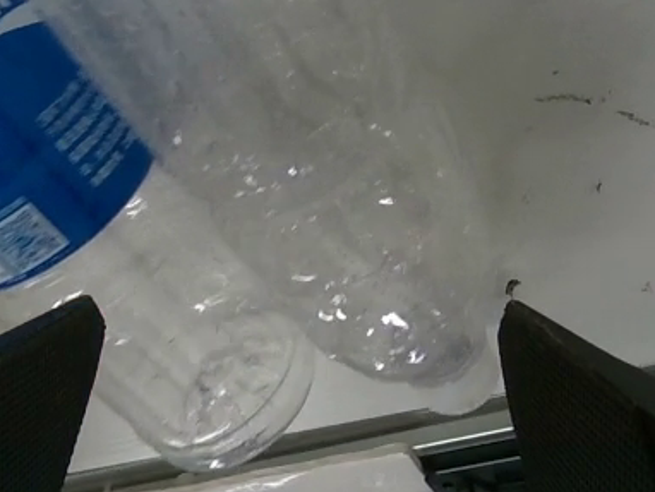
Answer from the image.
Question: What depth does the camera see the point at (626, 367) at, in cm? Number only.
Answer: 10.4

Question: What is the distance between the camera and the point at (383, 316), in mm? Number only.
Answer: 252

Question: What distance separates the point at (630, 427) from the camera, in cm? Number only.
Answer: 8.5

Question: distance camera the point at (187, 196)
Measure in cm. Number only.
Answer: 21.2

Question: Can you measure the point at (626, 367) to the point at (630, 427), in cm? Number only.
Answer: 2.2

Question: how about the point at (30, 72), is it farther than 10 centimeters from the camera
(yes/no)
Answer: yes

